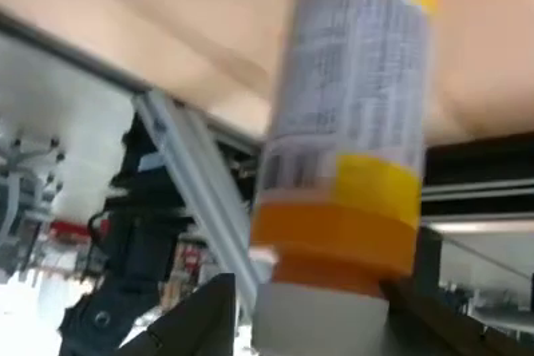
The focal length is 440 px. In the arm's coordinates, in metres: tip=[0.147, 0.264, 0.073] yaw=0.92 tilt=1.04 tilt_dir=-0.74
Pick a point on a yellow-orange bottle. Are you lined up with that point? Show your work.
Yellow-orange bottle: at (345, 106)
Where the gripper would land, going straight down: (352, 8)
Error right in the image ≈ -0.002 m
Error up in the image ≈ 0.025 m (measured in the arm's xy plane; from this camera angle, the point appears below the landing spot)
Image right, in the arm's axes = (cos(yaw), sin(yaw)) = (cos(0.92), sin(0.92)) = (0.606, 0.796)
Image up, in the arm's axes = (-sin(yaw), cos(yaw)) = (-0.796, 0.606)
Move = error right × image right + error up × image up = -0.002 × (0.606, 0.796) + 0.025 × (-0.796, 0.606) = (-0.021, 0.014) m
New position = tip + move = (0.147, 0.264) + (-0.021, 0.014) = (0.126, 0.278) m
Length of the move = √((-0.021)² + 0.014²) = 0.025 m
Lined up (within 0.02 m)? 0.025 ≥ 0.02, so no
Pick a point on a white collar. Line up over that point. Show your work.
White collar: at (272, 324)
Where the gripper would land, going straight down: (352, 8)
Error right in the image ≈ -0.010 m
Error up in the image ≈ 0.019 m (measured in the arm's xy plane; from this camera angle, the point appears below the landing spot)
Image right, in the arm's axes = (cos(yaw), sin(yaw)) = (cos(0.92), sin(0.92)) = (0.606, 0.796)
Image up, in the arm's axes = (-sin(yaw), cos(yaw)) = (-0.796, 0.606)
Move = error right × image right + error up × image up = -0.010 × (0.606, 0.796) + 0.019 × (-0.796, 0.606) = (-0.021, 0.004) m
New position = tip + move = (0.147, 0.264) + (-0.021, 0.004) = (0.126, 0.268) m
Length of the move = √((-0.021)² + 0.004²) = 0.021 m
Already lined up (within 0.02 m)? 0.021 ≥ 0.02, so no
